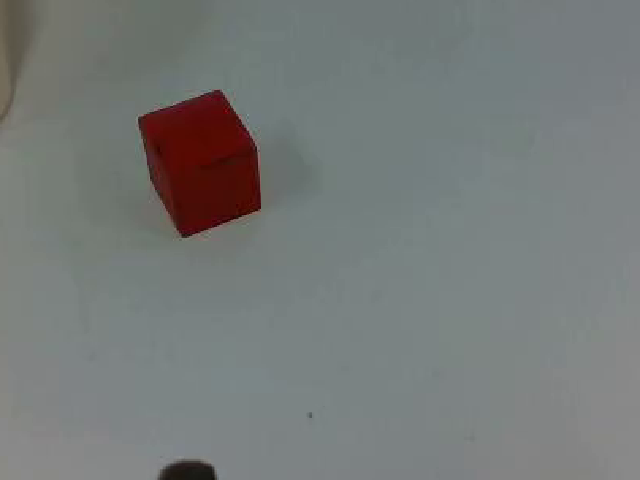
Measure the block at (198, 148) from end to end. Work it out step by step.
Real size ≈ 6.6 cm
Endpoints: (183, 103), (224, 222)
Size in pixels = √((224 − 183)² + (222 − 103)²) = 126 px
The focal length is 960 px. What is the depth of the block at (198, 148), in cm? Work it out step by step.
Depth = focal length × real size ÷ size in pixels = 960 × 6.6 ÷ 126 = 50.3 cm
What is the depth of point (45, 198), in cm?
54.1
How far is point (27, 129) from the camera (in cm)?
58.2
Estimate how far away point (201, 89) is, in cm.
60.0
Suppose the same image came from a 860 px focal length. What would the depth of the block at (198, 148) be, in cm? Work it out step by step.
Depth = focal length × real size ÷ size in pixels = 860 × 6.6 ÷ 126 = 45.0 cm
